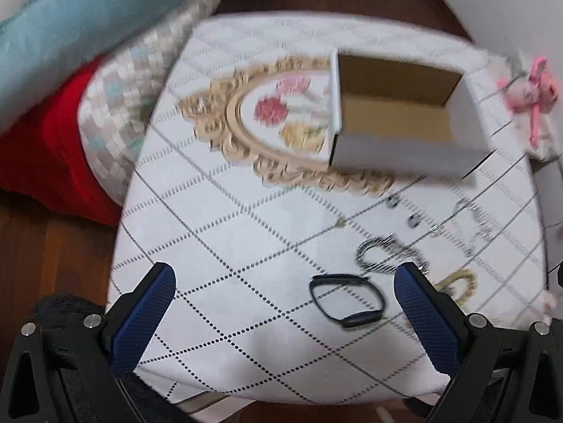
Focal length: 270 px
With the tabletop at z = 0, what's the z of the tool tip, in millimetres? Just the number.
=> 127
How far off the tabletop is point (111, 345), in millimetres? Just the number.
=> 194
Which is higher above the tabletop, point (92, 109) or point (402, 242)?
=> point (92, 109)
